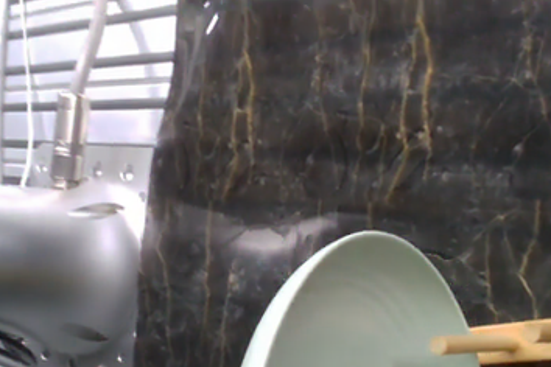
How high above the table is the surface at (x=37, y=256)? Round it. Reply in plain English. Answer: The surface at (x=37, y=256) is 10cm above the table.
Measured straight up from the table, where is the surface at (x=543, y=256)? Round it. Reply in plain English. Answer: Relative to the table, the height of the surface at (x=543, y=256) is 0cm.
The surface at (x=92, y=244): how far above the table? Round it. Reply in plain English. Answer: Relative to the table, the height of the surface at (x=92, y=244) is 5cm.
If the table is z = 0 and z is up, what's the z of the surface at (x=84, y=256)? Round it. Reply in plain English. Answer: The surface at (x=84, y=256) is 6cm above the table.
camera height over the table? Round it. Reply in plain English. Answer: The camera is 40cm above the table.
